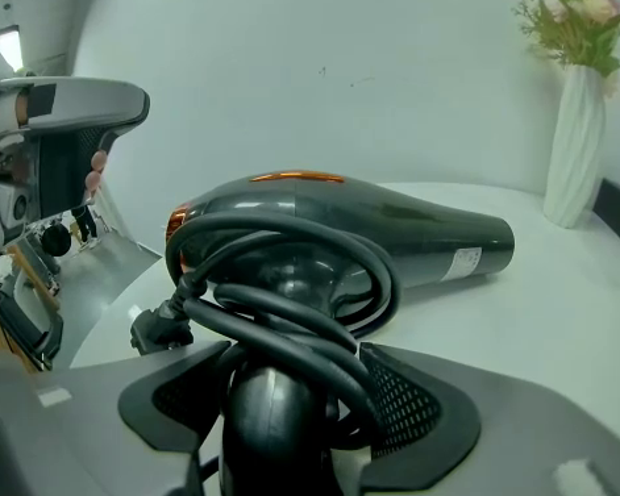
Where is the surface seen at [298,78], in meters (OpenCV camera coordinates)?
(-0.017, -0.351, 0.335)

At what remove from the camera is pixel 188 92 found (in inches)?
17.91

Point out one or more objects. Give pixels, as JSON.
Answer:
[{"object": "round white table", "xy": [554, 341]}, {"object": "glossy black plastic hair dryer", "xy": [370, 228]}, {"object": "thick black rubbery cord", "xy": [266, 301]}]

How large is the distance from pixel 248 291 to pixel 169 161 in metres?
0.919

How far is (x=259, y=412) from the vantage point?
7.2 cm

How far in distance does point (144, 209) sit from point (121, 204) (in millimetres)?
770

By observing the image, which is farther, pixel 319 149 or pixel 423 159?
pixel 319 149

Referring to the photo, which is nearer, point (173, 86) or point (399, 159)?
point (399, 159)

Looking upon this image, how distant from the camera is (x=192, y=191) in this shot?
0.721m

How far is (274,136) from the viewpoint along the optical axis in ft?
1.441

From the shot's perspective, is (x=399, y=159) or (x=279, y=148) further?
(x=279, y=148)

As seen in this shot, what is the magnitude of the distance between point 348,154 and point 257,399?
427mm

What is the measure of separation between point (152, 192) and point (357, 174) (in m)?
1.154

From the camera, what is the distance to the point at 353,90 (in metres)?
0.312

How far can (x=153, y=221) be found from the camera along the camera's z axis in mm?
1163

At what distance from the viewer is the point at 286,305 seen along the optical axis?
0.290 ft

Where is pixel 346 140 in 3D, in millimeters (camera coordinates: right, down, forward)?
(78, -220, 376)

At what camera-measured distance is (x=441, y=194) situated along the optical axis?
268mm
